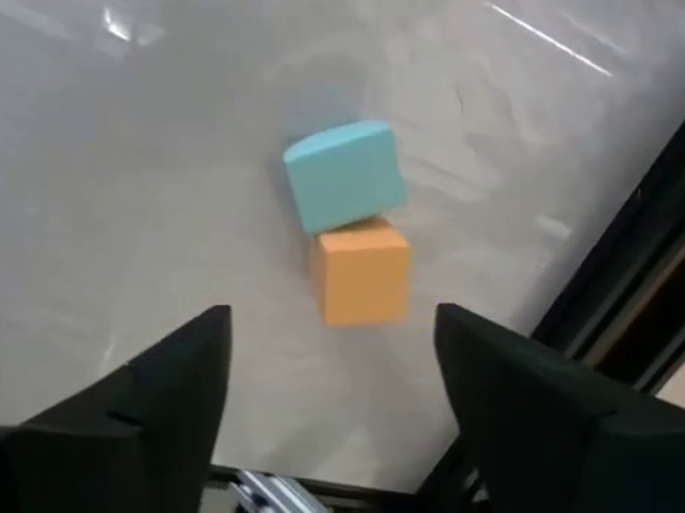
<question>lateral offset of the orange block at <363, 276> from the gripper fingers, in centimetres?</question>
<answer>right 1.1</answer>
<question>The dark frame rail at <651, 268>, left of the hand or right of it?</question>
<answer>right</answer>
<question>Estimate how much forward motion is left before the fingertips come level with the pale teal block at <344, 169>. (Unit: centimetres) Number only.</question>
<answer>6.3</answer>
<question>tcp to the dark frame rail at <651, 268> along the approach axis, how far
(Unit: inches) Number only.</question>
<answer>3.6</answer>
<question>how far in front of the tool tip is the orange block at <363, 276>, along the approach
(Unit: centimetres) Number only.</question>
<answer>5.6</answer>
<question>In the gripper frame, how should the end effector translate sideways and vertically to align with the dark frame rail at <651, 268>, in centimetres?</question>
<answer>right 14.1, down 2.3</answer>
